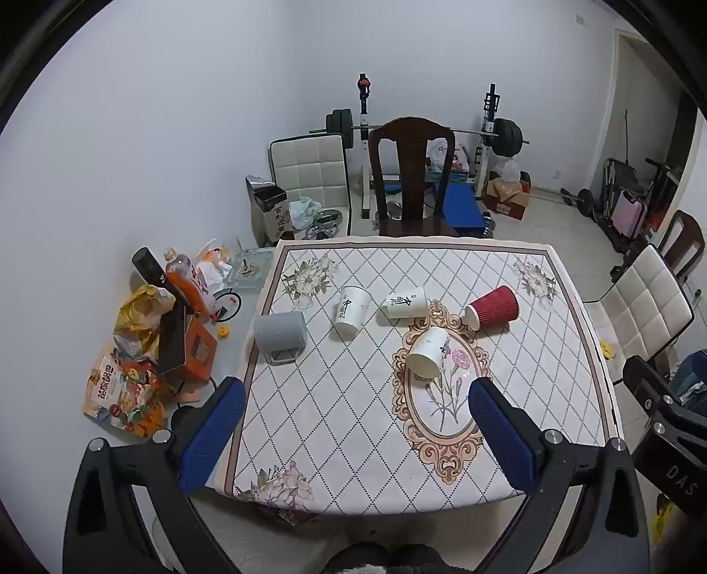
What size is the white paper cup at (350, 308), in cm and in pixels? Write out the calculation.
Real size ~ 10.5 cm
Endpoints: (342, 331), (359, 287)
Apparent size = sqrt((359 - 342)**2 + (331 - 287)**2) = 47 px
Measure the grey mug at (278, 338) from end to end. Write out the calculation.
Real size ~ 11.0 cm
Endpoints: (255, 342), (307, 335)
Apparent size = sqrt((307 - 255)**2 + (342 - 335)**2) = 52 px
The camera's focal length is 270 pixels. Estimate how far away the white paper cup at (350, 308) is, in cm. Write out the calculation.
Distance = focal length * real size / apparent size = 270 * 10.5 / 47 = 60.3 cm
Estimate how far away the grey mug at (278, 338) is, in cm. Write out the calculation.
Distance = focal length * real size / apparent size = 270 * 11.0 / 52 = 57.1 cm
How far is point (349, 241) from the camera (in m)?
0.806
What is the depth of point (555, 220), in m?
2.025
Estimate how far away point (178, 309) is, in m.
0.532
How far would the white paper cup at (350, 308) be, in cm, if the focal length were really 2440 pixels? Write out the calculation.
Distance = focal length * real size / apparent size = 2440 * 10.5 / 47 = 545.1 cm
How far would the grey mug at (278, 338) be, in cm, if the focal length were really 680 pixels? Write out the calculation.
Distance = focal length * real size / apparent size = 680 * 11.0 / 52 = 143.8 cm
